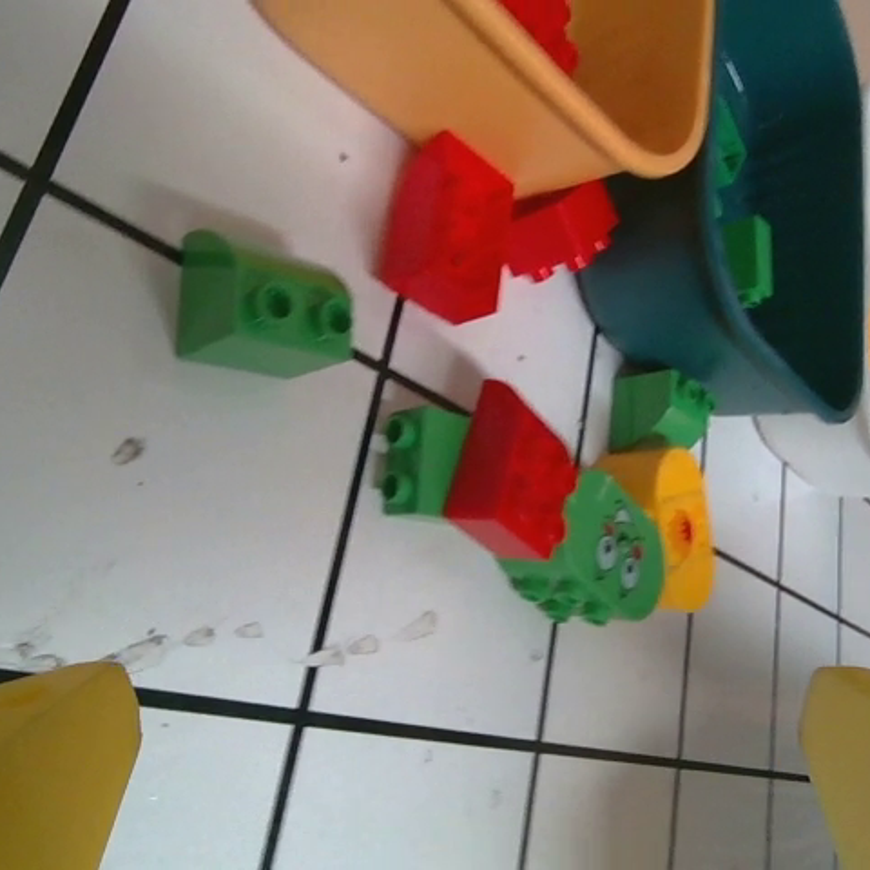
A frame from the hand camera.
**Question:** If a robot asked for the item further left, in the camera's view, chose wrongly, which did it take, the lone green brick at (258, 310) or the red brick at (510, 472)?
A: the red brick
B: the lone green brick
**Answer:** A

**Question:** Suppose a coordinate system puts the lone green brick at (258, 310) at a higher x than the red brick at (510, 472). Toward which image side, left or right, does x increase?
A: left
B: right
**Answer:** A

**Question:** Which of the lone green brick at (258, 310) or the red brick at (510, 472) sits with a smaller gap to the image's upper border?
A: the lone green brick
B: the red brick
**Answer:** A

